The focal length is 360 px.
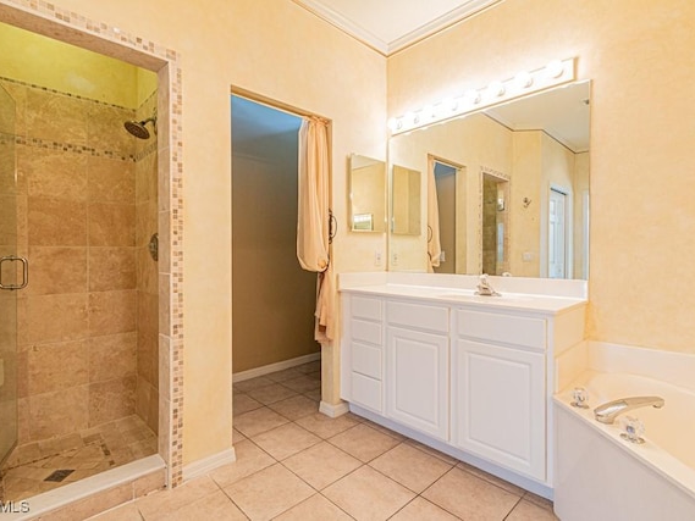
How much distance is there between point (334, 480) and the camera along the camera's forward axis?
1818 mm

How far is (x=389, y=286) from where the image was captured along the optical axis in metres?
2.75

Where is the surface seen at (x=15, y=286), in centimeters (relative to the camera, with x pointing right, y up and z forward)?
(-189, -15, 198)

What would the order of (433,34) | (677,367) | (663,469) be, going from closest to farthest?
1. (663,469)
2. (677,367)
3. (433,34)

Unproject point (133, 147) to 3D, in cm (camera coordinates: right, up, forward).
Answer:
(-147, 78, 242)

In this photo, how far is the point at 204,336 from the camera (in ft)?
6.06

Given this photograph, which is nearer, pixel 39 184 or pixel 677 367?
pixel 677 367

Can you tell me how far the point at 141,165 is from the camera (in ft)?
7.72

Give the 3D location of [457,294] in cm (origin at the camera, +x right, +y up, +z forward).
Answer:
(70, -22, 236)

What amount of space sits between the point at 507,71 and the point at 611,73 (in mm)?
563

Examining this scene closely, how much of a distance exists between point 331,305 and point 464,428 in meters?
1.09

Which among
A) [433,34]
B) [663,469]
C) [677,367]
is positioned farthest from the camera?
[433,34]

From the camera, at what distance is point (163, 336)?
177cm

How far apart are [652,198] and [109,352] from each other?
322 centimetres

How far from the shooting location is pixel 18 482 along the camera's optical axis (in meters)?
1.69

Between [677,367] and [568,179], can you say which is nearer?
[677,367]

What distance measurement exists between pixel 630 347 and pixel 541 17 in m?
1.87

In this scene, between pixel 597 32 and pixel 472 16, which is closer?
pixel 597 32

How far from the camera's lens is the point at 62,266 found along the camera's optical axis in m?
2.16

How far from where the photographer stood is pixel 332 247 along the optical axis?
2.50 m

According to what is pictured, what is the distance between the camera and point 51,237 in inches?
83.2

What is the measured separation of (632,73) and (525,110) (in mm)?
516

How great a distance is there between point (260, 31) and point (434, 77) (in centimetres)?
125
